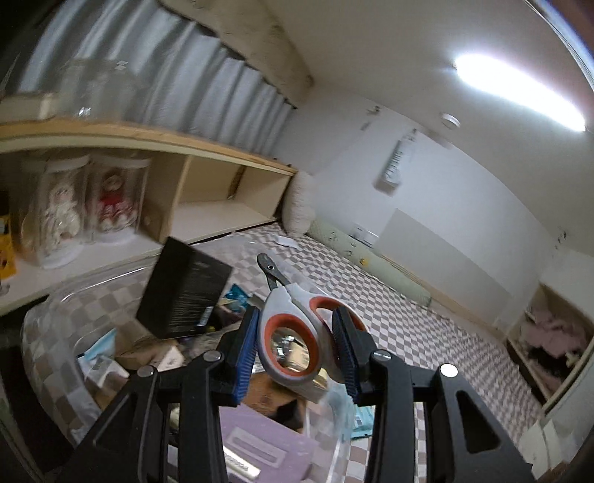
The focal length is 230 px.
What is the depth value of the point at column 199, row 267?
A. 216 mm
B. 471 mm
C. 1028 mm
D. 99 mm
A.
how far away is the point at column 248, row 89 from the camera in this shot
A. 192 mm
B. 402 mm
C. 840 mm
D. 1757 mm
C.
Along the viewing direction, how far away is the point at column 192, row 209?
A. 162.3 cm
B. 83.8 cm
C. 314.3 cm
B.
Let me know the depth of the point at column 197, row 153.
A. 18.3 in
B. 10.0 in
A.
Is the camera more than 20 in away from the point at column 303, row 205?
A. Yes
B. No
A.
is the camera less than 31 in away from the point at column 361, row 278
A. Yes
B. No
B.
